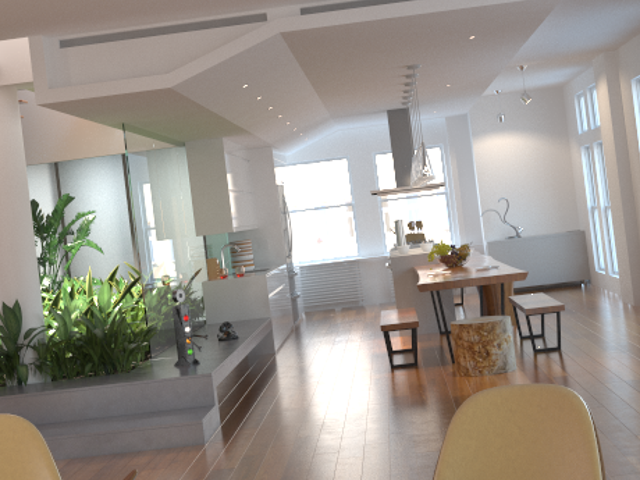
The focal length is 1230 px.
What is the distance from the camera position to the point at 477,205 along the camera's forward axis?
57.4ft

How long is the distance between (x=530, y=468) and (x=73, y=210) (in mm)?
10300

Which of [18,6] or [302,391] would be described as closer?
[18,6]

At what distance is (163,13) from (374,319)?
26.8 feet

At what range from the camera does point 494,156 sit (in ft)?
55.9

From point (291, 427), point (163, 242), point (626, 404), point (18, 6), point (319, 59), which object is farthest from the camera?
point (163, 242)

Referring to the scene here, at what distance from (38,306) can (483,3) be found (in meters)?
3.98

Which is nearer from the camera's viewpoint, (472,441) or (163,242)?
(472,441)

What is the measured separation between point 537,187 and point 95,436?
10.4 metres

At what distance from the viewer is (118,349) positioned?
8864 mm

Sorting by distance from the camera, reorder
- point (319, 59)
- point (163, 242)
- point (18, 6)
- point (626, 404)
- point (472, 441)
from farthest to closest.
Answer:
point (163, 242) → point (319, 59) → point (626, 404) → point (18, 6) → point (472, 441)

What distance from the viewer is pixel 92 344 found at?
29.7ft

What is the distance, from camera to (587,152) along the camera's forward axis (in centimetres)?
1607

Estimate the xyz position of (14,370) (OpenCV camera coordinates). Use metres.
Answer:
(-2.26, 0.96, 9.10)

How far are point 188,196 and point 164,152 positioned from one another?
1.16m

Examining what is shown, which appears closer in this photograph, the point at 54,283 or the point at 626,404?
the point at 626,404

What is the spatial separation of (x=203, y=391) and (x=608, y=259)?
26.5 feet

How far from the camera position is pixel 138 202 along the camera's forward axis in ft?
32.8

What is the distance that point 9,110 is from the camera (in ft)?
29.8

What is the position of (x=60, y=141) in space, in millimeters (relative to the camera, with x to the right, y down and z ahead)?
(-2824, -1076, 13350)

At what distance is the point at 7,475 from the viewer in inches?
180

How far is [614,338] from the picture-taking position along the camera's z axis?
10619 millimetres

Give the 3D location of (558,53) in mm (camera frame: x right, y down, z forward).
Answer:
(2449, -1916, 12671)
